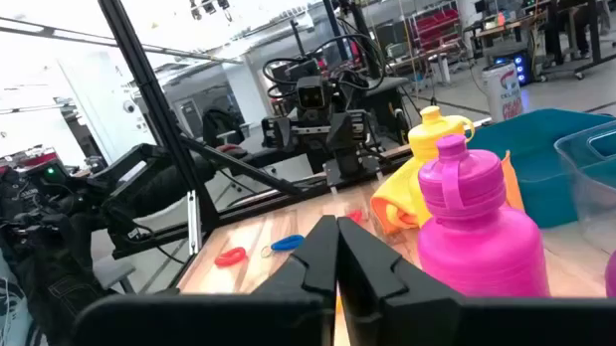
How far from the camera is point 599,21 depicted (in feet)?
12.118

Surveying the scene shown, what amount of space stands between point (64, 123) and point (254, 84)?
2313mm

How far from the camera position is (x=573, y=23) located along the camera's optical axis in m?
3.703

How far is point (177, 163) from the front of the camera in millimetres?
727

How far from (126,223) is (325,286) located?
0.894m

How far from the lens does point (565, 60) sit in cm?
391.9

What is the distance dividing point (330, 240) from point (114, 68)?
3962mm

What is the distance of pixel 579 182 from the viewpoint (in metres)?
0.326

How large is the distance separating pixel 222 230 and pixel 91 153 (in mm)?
3867

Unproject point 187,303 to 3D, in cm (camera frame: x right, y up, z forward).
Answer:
(-1.3, -1.4, 3.5)

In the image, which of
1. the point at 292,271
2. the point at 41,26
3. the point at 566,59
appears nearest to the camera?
the point at 292,271

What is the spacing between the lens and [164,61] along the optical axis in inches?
165.42

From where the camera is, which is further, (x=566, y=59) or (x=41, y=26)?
(x=566, y=59)

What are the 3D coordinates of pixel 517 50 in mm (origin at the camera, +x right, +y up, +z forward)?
(2611, 1527, 4011)

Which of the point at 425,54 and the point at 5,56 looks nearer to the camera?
the point at 5,56

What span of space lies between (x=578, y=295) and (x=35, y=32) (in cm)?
362.8

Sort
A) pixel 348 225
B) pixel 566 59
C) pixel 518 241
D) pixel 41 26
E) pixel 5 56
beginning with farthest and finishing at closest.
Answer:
pixel 566 59
pixel 5 56
pixel 41 26
pixel 518 241
pixel 348 225

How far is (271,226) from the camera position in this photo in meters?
0.686

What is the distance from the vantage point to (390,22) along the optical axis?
4.451m

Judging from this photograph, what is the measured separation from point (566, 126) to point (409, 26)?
453.7 cm

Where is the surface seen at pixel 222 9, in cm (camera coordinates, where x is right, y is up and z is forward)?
(-105.9, 202.5, 399.6)

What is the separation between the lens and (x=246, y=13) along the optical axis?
4.064m

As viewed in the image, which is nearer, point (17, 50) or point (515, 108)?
point (515, 108)
